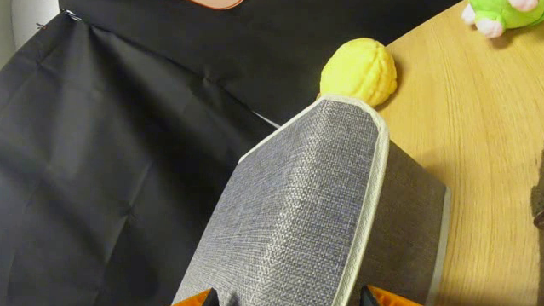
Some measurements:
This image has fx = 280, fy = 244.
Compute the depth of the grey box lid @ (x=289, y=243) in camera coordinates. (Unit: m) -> 0.129 metres
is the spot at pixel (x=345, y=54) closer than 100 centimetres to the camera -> yes
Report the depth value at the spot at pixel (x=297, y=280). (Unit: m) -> 0.119 metres
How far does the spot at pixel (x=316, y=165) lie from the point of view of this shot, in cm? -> 15.2 centimetres
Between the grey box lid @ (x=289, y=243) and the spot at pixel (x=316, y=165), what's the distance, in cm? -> 5.1 centimetres
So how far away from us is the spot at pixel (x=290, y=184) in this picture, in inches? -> 6.0 inches
